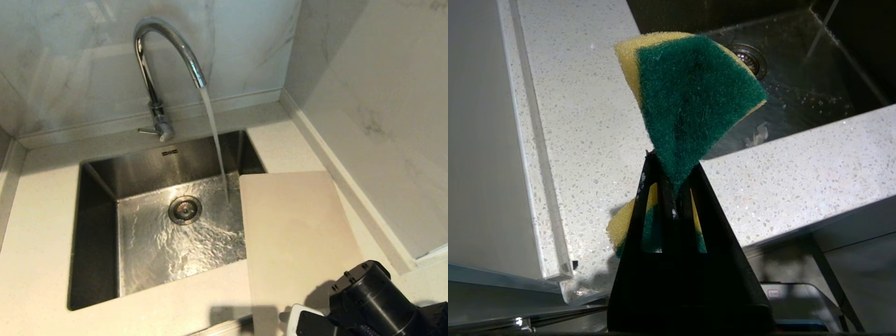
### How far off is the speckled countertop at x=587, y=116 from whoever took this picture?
Approximately 31.9 cm.

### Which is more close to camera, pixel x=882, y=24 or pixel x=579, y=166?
Pixel x=579, y=166 is nearer.

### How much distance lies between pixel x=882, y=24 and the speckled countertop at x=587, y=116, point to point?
Best guess: 55.8 cm.

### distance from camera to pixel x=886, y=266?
Close to 79.1 cm.

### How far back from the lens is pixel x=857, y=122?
Pixel x=857, y=122 sits about 35.5 cm away.

